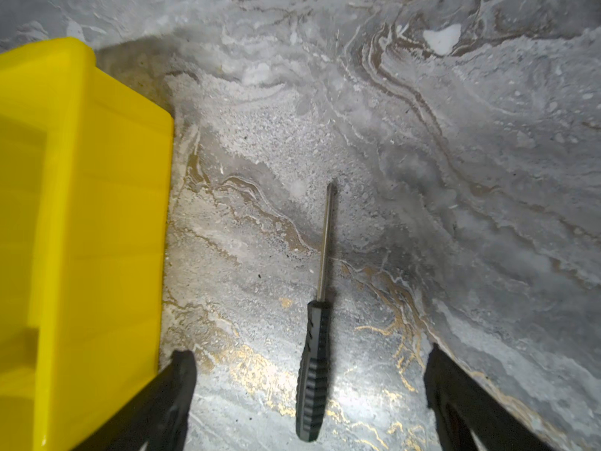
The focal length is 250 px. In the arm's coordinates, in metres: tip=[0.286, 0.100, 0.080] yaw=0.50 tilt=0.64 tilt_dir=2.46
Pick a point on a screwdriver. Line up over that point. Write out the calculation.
Screwdriver: pixel (315, 354)
Where the gripper would land: (347, 323)
Offset right in the image ≈ -0.018 m
Offset up in the image ≈ -0.015 m
Image right, in the arm's axes = (cos(yaw), sin(yaw)) = (cos(0.50), sin(0.50)) = (0.878, 0.479)
Image up, in the arm's axes = (-sin(yaw), cos(yaw)) = (-0.479, 0.878)
Move = offset right × image right + offset up × image up = -0.018 × (0.878, 0.479) + (-0.015) × (-0.479, 0.878) = (-0.009, -0.022) m
Goal = tip + move = (0.286, 0.100) + (-0.009, -0.022) = (0.277, 0.078) m
Distance to move = √((-0.009)² + (-0.022)²) = 0.024 m
Lined up already (within 0.02 m)? 0.024 ≥ 0.02, so no
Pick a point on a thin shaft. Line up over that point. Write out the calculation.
Thin shaft: pixel (330, 186)
Where the gripper would land: (347, 323)
Offset right in the image ≈ -0.010 m
Offset up in the image ≈ 0.083 m
Image right, in the arm's axes = (cos(yaw), sin(yaw)) = (cos(0.50), sin(0.50)) = (0.878, 0.479)
Image up, in the arm's axes = (-sin(yaw), cos(yaw)) = (-0.479, 0.878)
Move = offset right × image right + offset up × image up = -0.010 × (0.878, 0.479) + 0.083 × (-0.479, 0.878) = (-0.049, 0.068) m
Goal = tip + move = (0.286, 0.100) + (-0.049, 0.068) = (0.237, 0.168) m
Distance to move = √((-0.049)² + 0.068²) = 0.084 m
Lined up already (within 0.02 m)? 0.084 ≥ 0.02, so no
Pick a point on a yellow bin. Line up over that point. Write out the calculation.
Yellow bin: pixel (66, 140)
Where the gripper would land: (347, 323)
Offset right in the image ≈ -0.151 m
Offset up in the image ≈ 0.099 m
Image right, in the arm's axes = (cos(yaw), sin(yaw)) = (cos(0.50), sin(0.50)) = (0.878, 0.479)
Image up, in the arm's axes = (-sin(yaw), cos(yaw)) = (-0.479, 0.878)
Move = offset right × image right + offset up × image up = -0.151 × (0.878, 0.479) + 0.099 × (-0.479, 0.878) = (-0.180, 0.015) m
Goal = tip + move = (0.286, 0.100) + (-0.180, 0.015) = (0.106, 0.115) m
Distance to move = √((-0.180)² + 0.015²) = 0.181 m
Lined up already (within 0.02 m)? 0.181 ≥ 0.02, so no
